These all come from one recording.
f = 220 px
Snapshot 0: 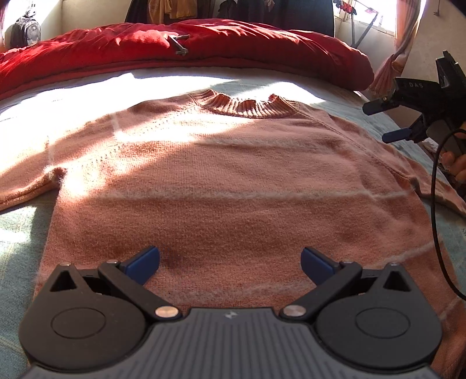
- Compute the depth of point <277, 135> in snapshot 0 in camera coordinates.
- Roughly 0.282 metres from the viewpoint.
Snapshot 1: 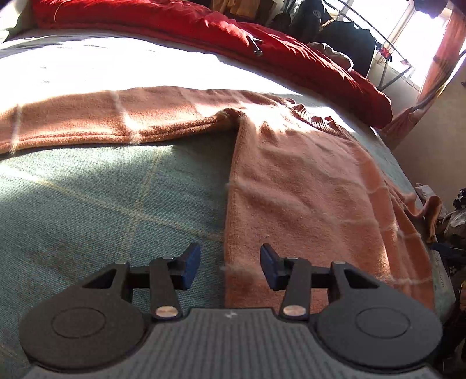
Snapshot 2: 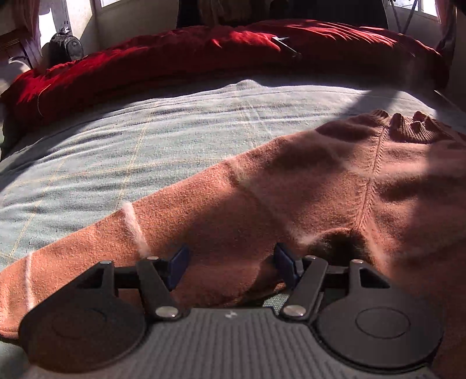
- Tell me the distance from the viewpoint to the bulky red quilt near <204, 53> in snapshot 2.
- It's about 0.465 metres away.
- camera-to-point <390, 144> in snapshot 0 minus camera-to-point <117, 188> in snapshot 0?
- 0.228 metres behind.
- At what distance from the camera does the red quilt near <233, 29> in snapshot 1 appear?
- The red quilt near <233, 29> in snapshot 1 sits about 0.601 metres away.
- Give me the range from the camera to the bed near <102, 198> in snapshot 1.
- 0.159 metres, roughly.
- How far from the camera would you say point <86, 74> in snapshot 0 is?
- Estimated at 0.456 metres.
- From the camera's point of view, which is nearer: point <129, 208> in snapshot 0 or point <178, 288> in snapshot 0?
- The closer one is point <178, 288> in snapshot 0.
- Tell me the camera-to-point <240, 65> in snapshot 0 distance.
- Somewhere near 0.579 metres.
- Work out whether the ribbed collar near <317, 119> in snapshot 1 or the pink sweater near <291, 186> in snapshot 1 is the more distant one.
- The ribbed collar is farther.
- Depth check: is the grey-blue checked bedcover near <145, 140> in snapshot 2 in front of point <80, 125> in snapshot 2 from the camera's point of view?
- yes
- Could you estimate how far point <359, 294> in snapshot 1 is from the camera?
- About 0.062 metres.
